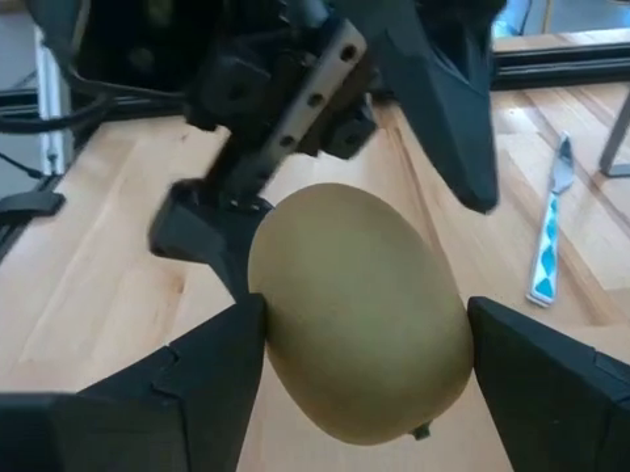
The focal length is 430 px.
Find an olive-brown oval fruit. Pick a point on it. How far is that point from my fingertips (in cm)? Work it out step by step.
Where the fingertips would meet: pixel (377, 311), depth ≈ 10.9 cm
Olive-brown oval fruit: pixel (372, 340), depth ≈ 8.7 cm
Ahead = object depth − fingertip depth = 8.7 − 10.9 = -2.2 cm
Right of the fingertips ≈ -0.3 cm
Down from the fingertips ≈ 0.2 cm
Total distance = √(ahead² + right² + down²) = √((-2.2)² + (-0.3)² + 0.2²) = 2.2 cm
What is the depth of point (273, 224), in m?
0.109
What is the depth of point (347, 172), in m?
0.389
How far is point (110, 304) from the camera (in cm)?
28.5
